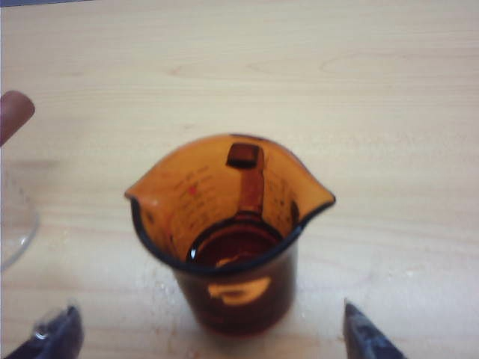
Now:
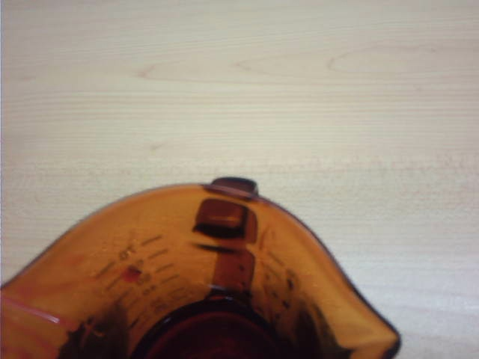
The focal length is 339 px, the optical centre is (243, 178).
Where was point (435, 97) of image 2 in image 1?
[401, 92]
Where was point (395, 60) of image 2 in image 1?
[373, 64]
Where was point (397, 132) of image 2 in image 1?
[369, 117]
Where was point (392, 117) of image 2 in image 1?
[367, 106]
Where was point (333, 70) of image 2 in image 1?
[324, 71]
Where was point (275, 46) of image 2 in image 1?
[279, 52]
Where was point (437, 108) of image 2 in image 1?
[401, 100]
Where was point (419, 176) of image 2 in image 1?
[382, 147]
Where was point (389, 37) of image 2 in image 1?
[371, 46]
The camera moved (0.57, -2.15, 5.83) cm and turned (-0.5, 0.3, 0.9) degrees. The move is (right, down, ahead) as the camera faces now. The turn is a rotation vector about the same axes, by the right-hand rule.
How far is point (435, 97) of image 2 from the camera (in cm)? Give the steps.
In image 1: (401, 92)
Lens distortion: small
Corrected for the turn = (401, 92) rotated by (0.5, -0.3, -0.9) degrees = (398, 87)
Disparity in x = 398 − 435 = -37 px
Pixels from centre = 398 − 243 = 155 px
Depth = (focal length × move right − pixels from centre × move ahead) / disparity = (339 × 0.57 − 155 × 5.83) / (-37) = (193.23 − 903.65) / (-37) = -710.42 / (-37) = 19.2 cm
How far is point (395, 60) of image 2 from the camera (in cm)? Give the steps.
In image 1: (373, 64)
Lens distortion: small
Corrected for the turn = (373, 64) rotated by (0.5, -0.3, -0.9) degrees = (370, 59)
Disparity in x = 370 − 395 = -25 px
Pixels from centre = 370 − 243 = 127 px
Depth = (focal length × move right − pixels from centre × move ahead) / disparity = (339 × 0.57 − 127 × 5.83) / (-25) = (193.23 − 740.41) / (-25) = -547.18 / (-25) = 21.9 cm
